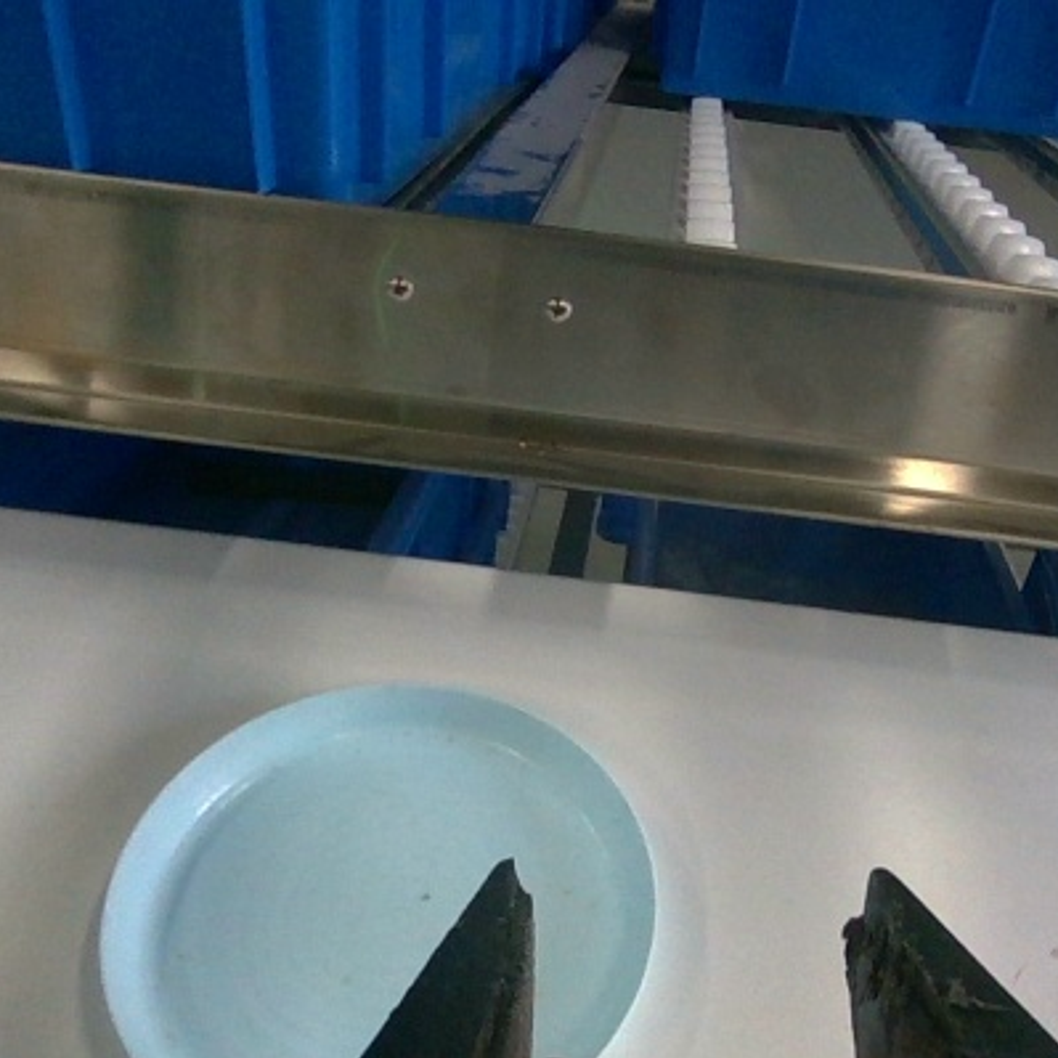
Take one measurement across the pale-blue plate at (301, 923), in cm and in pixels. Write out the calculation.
Real span ≈ 18.3 cm
Opposite edges: (104, 983), (637, 822)
Span in pixels = √((637 - 104)² + (983 - 822)²) = 557 px
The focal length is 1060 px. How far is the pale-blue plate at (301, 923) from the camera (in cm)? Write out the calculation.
Distance = focal length · real span / span in pixels = 1060 · 18.3 / 557 = 34.8 cm
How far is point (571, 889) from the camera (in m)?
0.382
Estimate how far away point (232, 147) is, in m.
0.354
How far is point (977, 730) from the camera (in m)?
0.460
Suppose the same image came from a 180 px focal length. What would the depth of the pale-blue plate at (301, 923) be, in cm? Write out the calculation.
Distance = focal length · real span / span in pixels = 180 · 18.3 / 557 = 5.9 cm
